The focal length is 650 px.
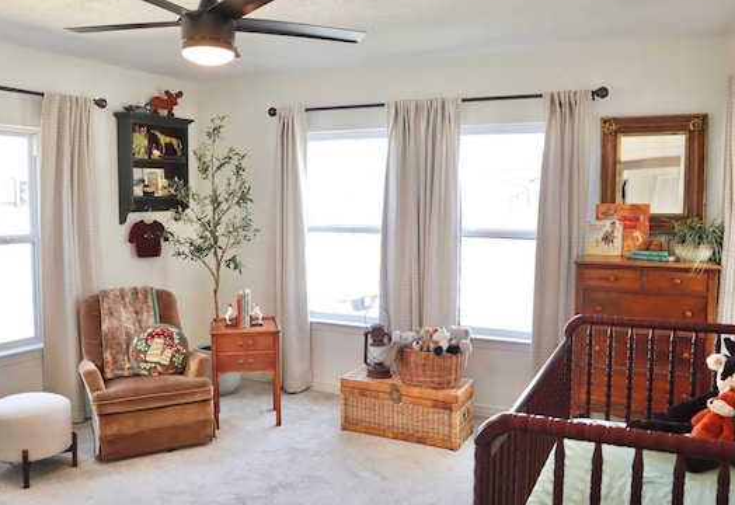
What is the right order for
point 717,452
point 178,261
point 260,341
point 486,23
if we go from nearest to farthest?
point 717,452, point 486,23, point 260,341, point 178,261

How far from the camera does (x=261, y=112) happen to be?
5001 millimetres

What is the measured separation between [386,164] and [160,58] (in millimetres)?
1646

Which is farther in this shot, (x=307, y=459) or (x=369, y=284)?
(x=369, y=284)

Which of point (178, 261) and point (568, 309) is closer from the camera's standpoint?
point (568, 309)

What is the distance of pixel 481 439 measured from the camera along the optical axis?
1400 millimetres

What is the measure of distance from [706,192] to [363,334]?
7.64ft

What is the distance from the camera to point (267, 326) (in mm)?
4233

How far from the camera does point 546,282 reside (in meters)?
3.96

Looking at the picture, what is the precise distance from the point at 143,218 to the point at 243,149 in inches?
36.5

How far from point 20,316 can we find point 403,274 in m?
2.47

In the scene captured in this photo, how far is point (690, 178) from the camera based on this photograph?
12.0 ft

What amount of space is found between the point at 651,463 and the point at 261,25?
2.10m

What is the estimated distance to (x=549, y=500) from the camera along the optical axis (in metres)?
1.82

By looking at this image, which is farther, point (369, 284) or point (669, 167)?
point (369, 284)

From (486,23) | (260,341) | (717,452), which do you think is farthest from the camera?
(260,341)

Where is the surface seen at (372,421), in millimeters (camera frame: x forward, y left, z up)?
(3949, -30, -1037)

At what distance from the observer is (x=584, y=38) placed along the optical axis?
3.72 metres

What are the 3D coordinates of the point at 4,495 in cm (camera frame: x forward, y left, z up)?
(316, 176, -119)

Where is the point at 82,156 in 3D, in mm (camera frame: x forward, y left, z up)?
(4196, 1834, 617)

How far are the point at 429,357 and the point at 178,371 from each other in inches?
61.2

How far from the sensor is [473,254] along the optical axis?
14.4ft

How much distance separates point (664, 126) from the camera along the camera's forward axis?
12.2 feet
